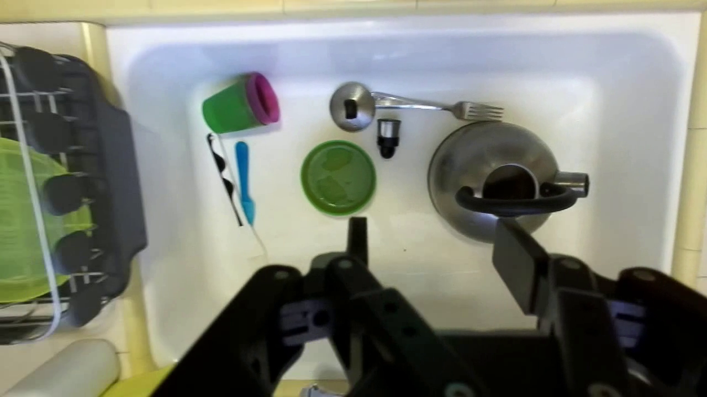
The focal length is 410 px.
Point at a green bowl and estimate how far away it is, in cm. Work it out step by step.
Pixel: (338, 178)
Opposite edges: (300, 178), (375, 178)
Apparent size = 375 - 300 = 75 px
Real size ≈ 11.9 cm
Depth = focal length · real size / apparent size = 410 · 11.9 / 75 = 65.1 cm
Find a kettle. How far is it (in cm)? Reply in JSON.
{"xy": [459, 170], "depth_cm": 58.2}
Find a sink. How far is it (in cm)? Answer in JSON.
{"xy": [409, 286], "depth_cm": 70.2}
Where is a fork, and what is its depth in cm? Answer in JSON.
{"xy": [426, 104], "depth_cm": 63.7}
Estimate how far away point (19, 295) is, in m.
0.460
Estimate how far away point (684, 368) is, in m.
0.109
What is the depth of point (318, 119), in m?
0.654
